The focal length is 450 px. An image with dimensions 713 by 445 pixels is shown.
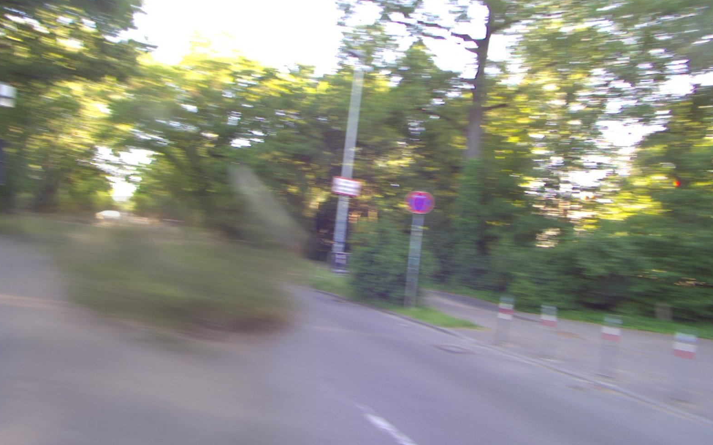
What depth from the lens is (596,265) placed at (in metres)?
14.7

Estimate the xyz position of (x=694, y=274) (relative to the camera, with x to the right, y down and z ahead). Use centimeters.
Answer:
(1101, 164, 1467)

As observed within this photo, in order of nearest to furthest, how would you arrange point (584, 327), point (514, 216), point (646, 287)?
point (584, 327), point (646, 287), point (514, 216)

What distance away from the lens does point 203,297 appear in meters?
10.5

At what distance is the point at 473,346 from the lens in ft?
29.1

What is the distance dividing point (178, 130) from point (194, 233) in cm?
960

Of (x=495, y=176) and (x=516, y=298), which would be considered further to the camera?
(x=495, y=176)

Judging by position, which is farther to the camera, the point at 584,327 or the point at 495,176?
the point at 495,176

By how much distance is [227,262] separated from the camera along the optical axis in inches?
518

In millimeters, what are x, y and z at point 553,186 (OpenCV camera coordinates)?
(8144, -1435, 18771)

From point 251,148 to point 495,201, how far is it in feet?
44.1

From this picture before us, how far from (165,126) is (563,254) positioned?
30.1 metres

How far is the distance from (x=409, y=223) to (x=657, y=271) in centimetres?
1166

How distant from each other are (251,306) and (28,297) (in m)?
4.13

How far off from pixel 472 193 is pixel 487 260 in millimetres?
2974

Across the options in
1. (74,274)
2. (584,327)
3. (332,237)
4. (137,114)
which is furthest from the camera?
(137,114)

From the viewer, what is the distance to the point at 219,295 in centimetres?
1106

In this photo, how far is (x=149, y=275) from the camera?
13.5 meters

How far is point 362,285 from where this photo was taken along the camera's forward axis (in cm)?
1311

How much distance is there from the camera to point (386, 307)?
1257 cm

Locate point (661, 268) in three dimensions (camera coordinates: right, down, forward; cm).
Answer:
(1028, 150, 1519)

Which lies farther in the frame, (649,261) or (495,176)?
(495,176)

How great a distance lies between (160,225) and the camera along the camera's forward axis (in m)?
42.2
